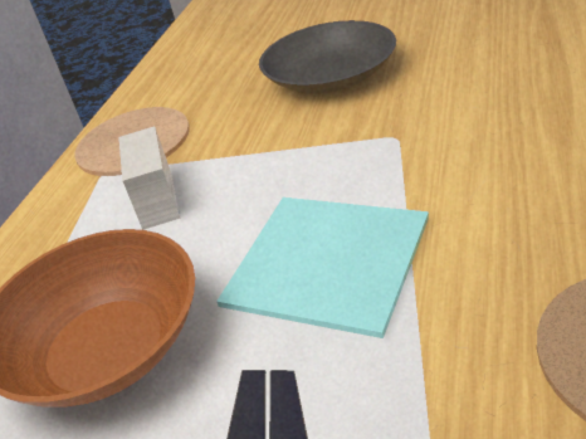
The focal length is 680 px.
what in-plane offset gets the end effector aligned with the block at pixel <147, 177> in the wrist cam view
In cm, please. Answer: Left by 7.5 centimetres, up by 1.8 centimetres.
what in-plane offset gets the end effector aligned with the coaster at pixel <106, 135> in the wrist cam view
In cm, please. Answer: Left by 13.2 centimetres, up by 3.3 centimetres.
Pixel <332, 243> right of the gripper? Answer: Yes.
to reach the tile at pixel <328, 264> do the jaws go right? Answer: Yes.
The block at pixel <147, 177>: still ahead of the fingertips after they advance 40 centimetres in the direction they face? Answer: No.
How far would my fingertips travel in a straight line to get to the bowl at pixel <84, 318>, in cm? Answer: 24.1 centimetres.
